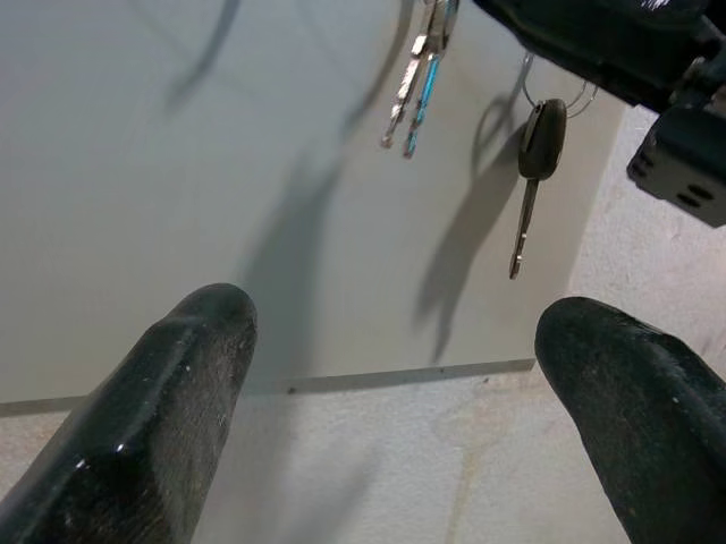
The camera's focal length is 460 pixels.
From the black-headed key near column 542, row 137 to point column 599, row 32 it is 7.8 cm.
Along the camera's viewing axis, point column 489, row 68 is 19.2 cm out.
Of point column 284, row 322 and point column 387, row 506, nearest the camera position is point column 284, row 322.
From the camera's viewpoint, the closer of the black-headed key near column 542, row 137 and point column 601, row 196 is the black-headed key near column 542, row 137.
